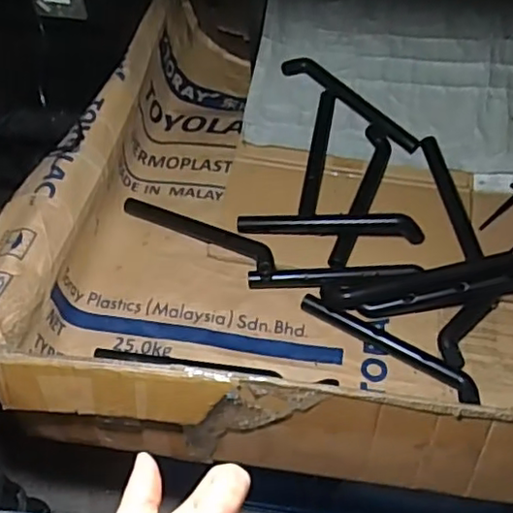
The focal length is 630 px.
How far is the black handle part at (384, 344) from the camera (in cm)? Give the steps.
Edge pixels: (305, 296), (480, 397)
Physical size ≈ 25.2 cm
Size in the image = √((480 − 305)² + (397 − 296)²) = 202 px
Distance from the camera = focal length × physical size / size in the image = 630 × 25.2 / 202 = 78.6 cm
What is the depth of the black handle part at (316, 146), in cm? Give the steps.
Edge pixels: (330, 91), (305, 216)
Physical size ≈ 18.8 cm
Size in the image = √((330 − 305)² + (216 − 91)²) = 127 px
Distance from the camera = focal length × physical size / size in the image = 630 × 18.8 / 127 = 93.3 cm
